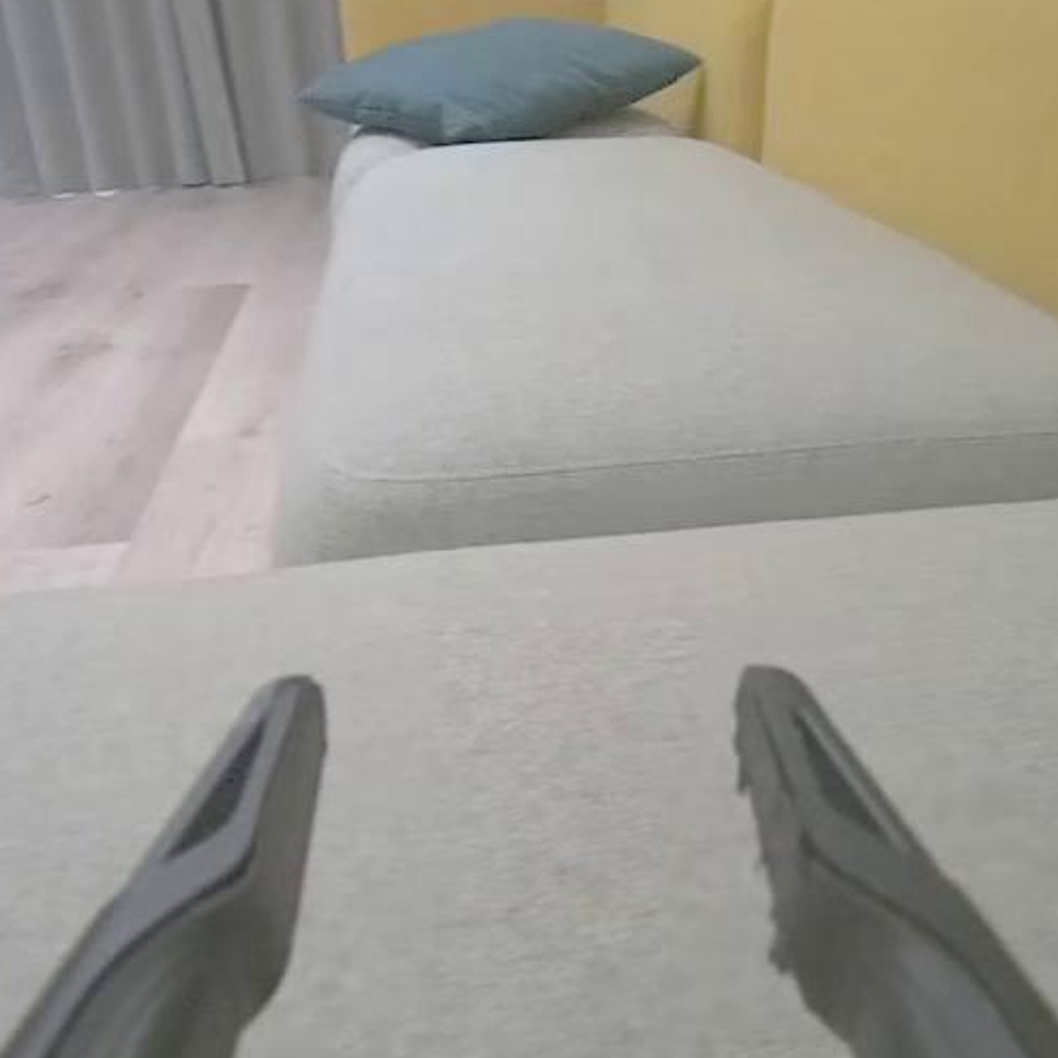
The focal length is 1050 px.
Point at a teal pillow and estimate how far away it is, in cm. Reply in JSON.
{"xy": [510, 78], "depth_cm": 155.1}
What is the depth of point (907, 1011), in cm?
6.9
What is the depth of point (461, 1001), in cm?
22.5
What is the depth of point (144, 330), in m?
2.019
